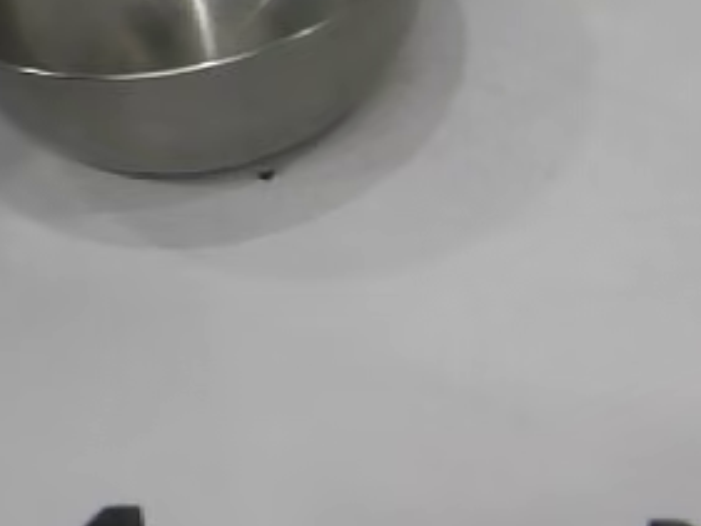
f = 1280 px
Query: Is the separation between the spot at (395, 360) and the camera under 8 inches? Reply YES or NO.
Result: NO
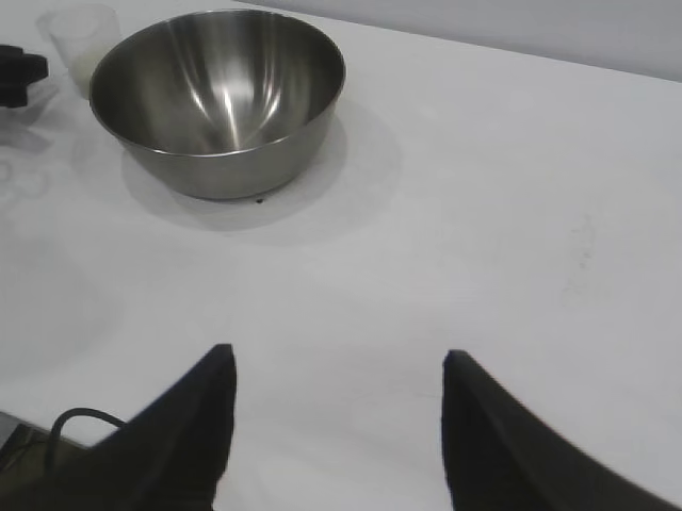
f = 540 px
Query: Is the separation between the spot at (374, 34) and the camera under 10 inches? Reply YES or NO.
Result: NO
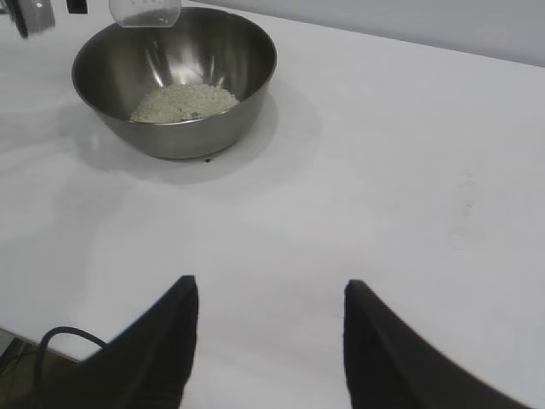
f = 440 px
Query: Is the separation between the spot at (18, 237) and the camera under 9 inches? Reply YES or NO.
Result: NO
